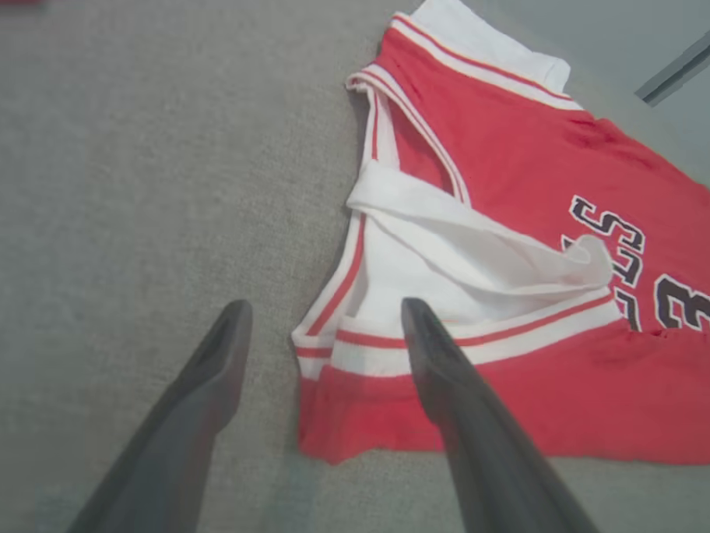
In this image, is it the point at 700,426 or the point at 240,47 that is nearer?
the point at 240,47

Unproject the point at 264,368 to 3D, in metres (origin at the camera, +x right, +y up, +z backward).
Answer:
(-0.034, -0.038, -0.140)

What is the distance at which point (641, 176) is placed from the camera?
30.2 cm

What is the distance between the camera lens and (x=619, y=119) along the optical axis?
352mm

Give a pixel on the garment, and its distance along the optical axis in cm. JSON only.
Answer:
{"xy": [536, 217], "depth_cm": 21.9}

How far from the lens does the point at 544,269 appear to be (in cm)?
18.1

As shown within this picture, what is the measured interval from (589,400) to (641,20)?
0.784 m

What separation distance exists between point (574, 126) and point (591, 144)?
21 mm

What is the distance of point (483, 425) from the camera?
68mm

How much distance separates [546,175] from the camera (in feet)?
0.795

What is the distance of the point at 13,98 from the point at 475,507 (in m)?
0.197

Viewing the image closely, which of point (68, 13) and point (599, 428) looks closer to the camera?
point (68, 13)

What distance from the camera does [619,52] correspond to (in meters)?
0.721

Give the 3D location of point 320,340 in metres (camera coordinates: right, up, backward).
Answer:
(-0.013, -0.029, -0.146)

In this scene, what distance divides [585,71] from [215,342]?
44.7cm

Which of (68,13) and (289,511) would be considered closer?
(289,511)

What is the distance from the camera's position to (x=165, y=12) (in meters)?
0.180

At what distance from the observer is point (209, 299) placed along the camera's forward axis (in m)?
0.139
